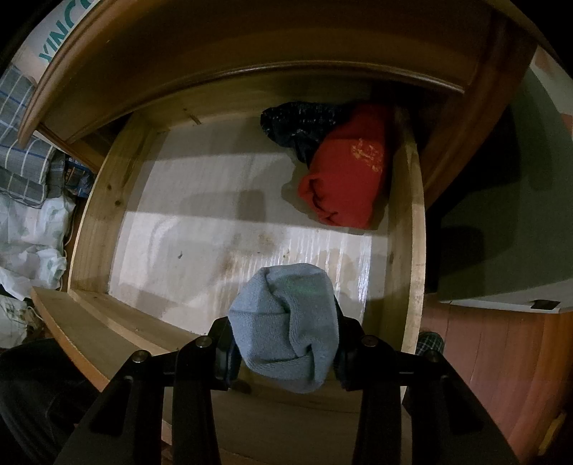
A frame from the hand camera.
Query: What's the distance to the rolled light blue underwear at (x=287, y=322) from the camera position?
A. 6.6 inches
B. 3.1 inches
C. 13.9 inches
Result: B
Query: Depth estimate for the point at (x=213, y=266), please.
A. 8.4 inches
B. 17.1 inches
Result: A
Query: Tell me how far into the scene the point at (x=316, y=306) sits, measured from the camera.
A. 2.0 inches
B. 3.3 inches
Result: B
Query: Tell which is farther away: the point at (x=275, y=351) or the point at (x=139, y=309).
A. the point at (x=139, y=309)
B. the point at (x=275, y=351)
Result: A
Query: How far away does the open wooden drawer at (x=107, y=179) sit from the point where this was shot?
A. 4.9 inches
B. 8.7 inches
Result: B
Query: What depth would a depth sensor at the camera report for the point at (x=287, y=365)?
A. 1.5 inches
B. 2.9 inches
C. 5.6 inches
Result: B
